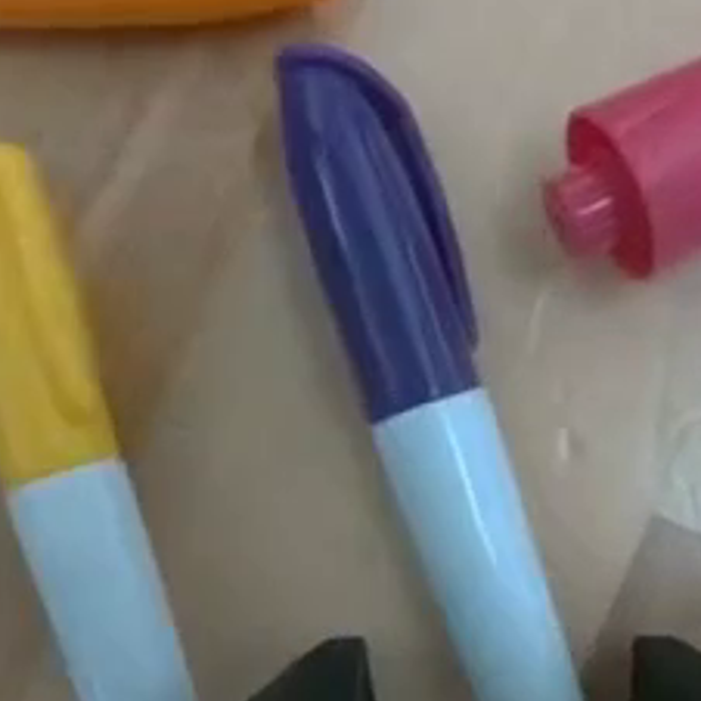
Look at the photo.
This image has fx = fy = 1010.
The maximum extent of the purple cap at pixel (358, 165) is roughly 35mm.
The estimated depth of the purple cap at pixel (358, 165) from the camera is 92mm.
The real width of the purple cap at pixel (358, 165) is roughly 13mm.
The yellow marker at pixel (1, 271) appears at a camera distance of 92mm.
